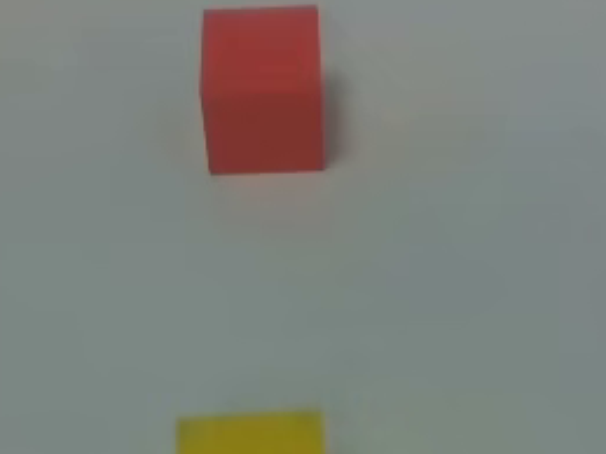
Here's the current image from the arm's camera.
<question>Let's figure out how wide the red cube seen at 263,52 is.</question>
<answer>0.039 m</answer>
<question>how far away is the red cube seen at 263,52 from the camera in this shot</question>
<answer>Estimated at 0.472 m.</answer>
